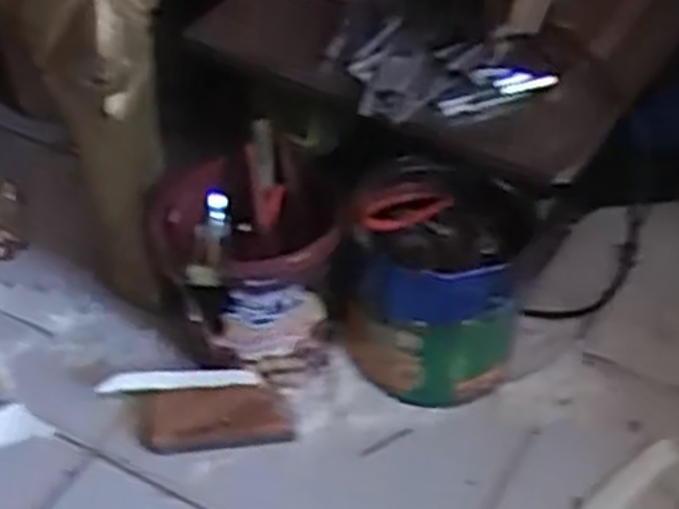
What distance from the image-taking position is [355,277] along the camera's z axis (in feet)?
2.40

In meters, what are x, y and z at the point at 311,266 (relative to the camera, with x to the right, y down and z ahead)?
(-0.021, 0.009, 0.740)

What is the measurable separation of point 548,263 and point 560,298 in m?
0.05

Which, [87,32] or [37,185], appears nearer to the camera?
[87,32]

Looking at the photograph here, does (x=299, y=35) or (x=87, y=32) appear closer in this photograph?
(x=87, y=32)

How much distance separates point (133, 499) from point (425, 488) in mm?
225

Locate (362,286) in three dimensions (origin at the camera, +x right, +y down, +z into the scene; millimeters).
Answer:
(17, 24, 734)

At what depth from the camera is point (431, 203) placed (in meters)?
0.81

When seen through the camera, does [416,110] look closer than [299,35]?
Yes

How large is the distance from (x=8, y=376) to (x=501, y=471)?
0.42 metres

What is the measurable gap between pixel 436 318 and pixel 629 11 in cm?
27.9

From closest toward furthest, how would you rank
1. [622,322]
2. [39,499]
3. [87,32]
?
1. [87,32]
2. [39,499]
3. [622,322]

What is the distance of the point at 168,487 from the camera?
74.8 centimetres

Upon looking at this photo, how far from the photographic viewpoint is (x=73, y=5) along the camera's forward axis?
66.0 centimetres

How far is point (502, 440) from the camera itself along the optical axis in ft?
2.55

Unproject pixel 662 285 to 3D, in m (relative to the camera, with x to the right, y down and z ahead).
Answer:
(0.295, 0.028, 0.895)

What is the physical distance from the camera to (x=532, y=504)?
733mm

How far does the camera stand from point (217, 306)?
745mm

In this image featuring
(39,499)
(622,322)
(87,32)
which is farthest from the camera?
(622,322)

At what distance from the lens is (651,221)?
0.95 metres

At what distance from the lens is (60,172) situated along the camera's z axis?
1.02 metres

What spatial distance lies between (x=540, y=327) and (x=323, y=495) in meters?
0.25

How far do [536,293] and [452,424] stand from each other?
18.4 centimetres
